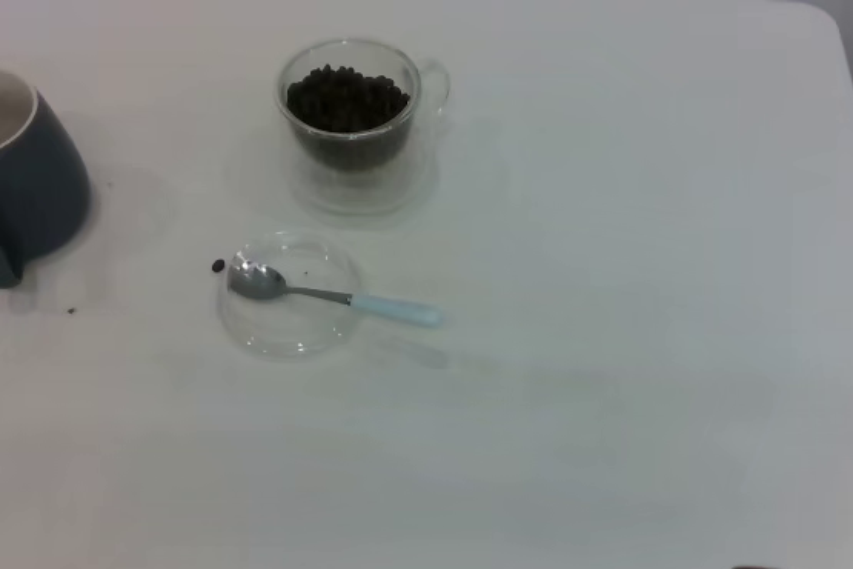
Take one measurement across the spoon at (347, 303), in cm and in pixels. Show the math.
Real span ~ 12.8 cm
Edges: (230, 275), (437, 326)
Apparent span = sqrt((437 - 230)**2 + (326 - 275)**2) = 213 px
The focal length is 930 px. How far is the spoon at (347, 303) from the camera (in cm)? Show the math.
Distance from the camera = focal length * real span / apparent span = 930 * 12.8 / 213 = 55.9 cm
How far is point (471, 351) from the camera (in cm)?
55.4
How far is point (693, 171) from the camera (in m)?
0.639
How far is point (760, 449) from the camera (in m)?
0.527
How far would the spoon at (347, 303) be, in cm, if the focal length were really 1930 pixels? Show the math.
Distance from the camera = focal length * real span / apparent span = 1930 * 12.8 / 213 = 116.0 cm
